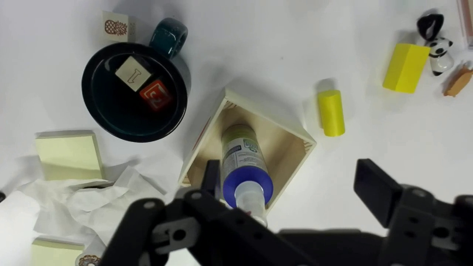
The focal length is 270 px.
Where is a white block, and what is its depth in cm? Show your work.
Position in the image: (133, 73)
Edges: (124, 83), (141, 65)
Apparent size = √((141 - 124)² + (83 - 65)²) = 25 px
Real size ≈ 2.9 cm
Distance = focal length × real size / apparent size = 270 × 2.9 / 25 = 31.3 cm
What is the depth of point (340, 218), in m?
0.475
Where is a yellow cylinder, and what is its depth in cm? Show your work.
Position in the image: (331, 113)
Edges: (328, 90), (334, 136)
Apparent size = √((334 - 328)² + (136 - 90)²) = 46 px
Real size ≈ 6.5 cm
Distance = focal length × real size / apparent size = 270 × 6.5 / 46 = 38.2 cm
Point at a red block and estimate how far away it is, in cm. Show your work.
Position in the image: (156, 94)
Edges: (147, 103), (166, 88)
Apparent size = √((166 - 147)² + (103 - 88)²) = 24 px
Real size ≈ 2.9 cm
Distance = focal length × real size / apparent size = 270 × 2.9 / 24 = 32.6 cm
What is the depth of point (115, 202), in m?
0.399
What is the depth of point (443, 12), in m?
0.351
